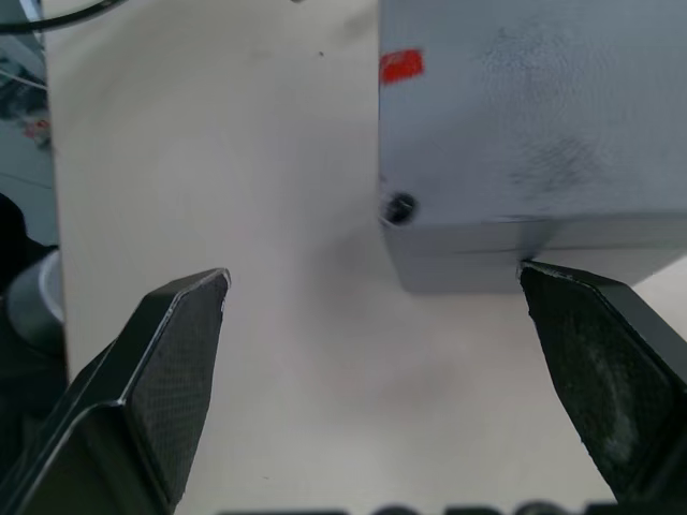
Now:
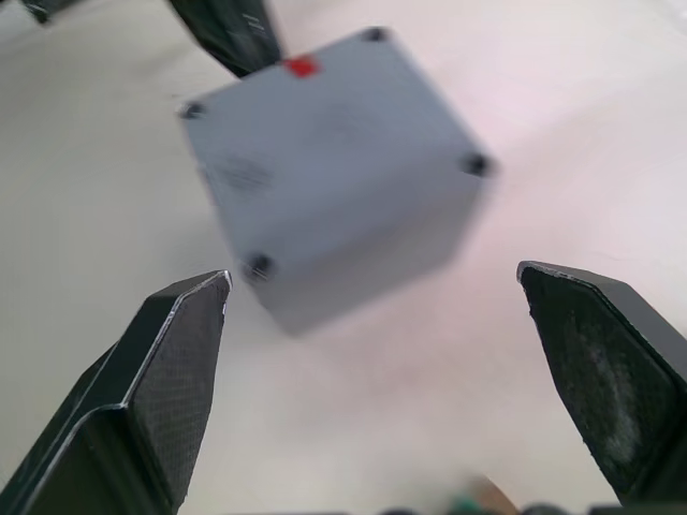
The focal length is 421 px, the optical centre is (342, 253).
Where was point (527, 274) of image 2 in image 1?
on the gripper
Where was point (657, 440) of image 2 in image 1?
on the gripper
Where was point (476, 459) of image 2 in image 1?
out of view
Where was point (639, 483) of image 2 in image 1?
on the gripper
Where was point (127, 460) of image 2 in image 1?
on the gripper
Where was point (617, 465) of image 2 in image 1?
on the gripper
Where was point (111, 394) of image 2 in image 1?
on the gripper
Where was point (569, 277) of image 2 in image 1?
on the gripper
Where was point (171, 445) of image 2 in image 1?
on the gripper
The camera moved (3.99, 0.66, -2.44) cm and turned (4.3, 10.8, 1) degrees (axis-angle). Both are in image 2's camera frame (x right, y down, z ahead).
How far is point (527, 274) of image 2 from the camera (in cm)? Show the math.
Same point in image 1: it moves with the camera, so can't triangulate
Depth ≈ 9.9 cm
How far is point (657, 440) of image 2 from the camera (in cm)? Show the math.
Same point in image 1: it moves with the camera, so can't triangulate
Depth ≈ 5.9 cm
